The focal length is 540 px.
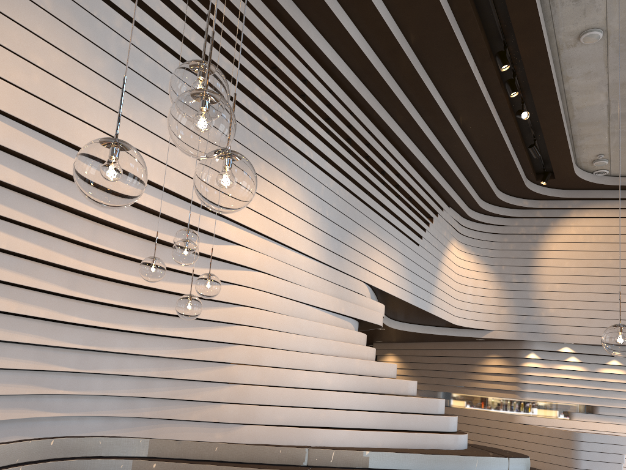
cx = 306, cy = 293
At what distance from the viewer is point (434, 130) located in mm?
8583

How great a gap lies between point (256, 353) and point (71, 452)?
1759 mm

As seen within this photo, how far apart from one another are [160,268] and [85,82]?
4.29 feet

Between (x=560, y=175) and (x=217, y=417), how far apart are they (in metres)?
9.05

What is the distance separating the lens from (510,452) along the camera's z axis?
6032 millimetres

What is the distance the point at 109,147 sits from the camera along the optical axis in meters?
1.23

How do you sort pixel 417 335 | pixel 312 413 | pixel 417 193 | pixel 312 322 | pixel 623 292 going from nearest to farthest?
1. pixel 312 413
2. pixel 312 322
3. pixel 417 193
4. pixel 623 292
5. pixel 417 335

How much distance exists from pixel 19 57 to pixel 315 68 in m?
3.83

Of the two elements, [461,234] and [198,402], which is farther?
[461,234]

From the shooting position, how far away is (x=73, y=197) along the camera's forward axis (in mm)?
3553

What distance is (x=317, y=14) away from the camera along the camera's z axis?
19.1ft

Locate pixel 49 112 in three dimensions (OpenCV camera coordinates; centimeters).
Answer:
(-156, -109, 327)

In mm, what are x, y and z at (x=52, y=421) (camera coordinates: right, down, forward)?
(-2037, 1023, 4314)

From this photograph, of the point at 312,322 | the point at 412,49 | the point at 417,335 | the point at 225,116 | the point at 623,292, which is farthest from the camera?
the point at 417,335

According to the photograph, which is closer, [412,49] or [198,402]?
[198,402]

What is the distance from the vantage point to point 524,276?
38.5 feet

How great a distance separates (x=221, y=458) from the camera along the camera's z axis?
486 centimetres

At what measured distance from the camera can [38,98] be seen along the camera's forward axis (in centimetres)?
324

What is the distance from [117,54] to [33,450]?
2973mm

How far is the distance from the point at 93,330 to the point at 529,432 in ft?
34.1

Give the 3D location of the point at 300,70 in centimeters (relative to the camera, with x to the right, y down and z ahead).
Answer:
(-7, -247, 596)

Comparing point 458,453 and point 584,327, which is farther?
point 584,327

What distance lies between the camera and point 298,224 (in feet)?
19.0
